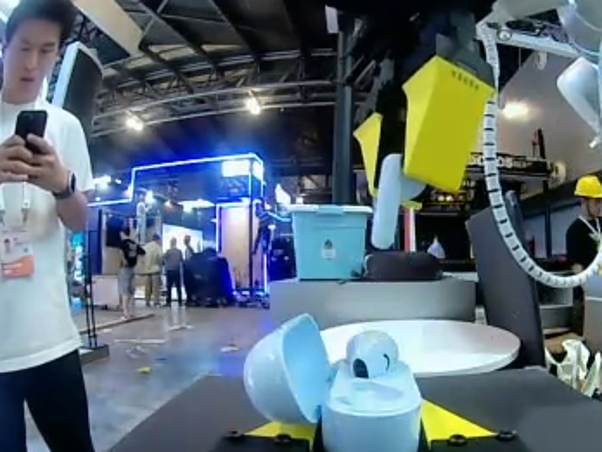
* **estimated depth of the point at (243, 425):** 44 centimeters.
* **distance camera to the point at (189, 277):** 624 centimeters.
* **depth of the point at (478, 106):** 11 centimeters.
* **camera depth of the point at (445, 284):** 138 centimeters.
